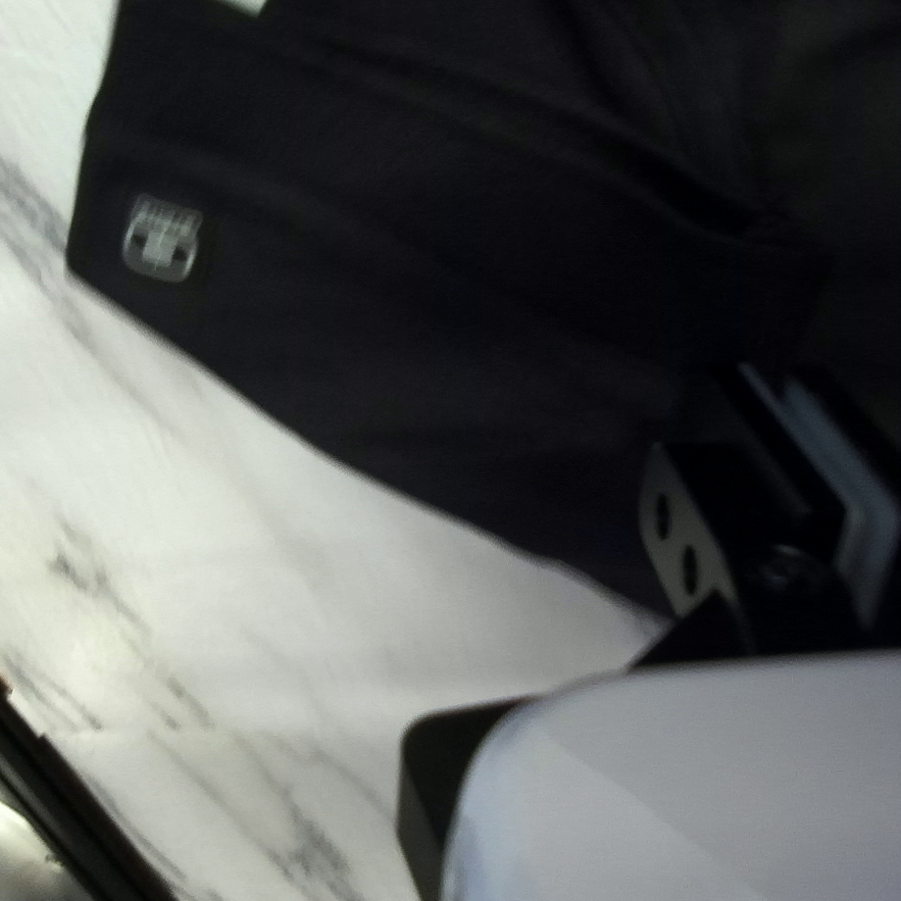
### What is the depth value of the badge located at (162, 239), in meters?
It's about 0.244 meters away.

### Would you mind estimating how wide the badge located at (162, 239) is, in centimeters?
1.8 centimeters wide.

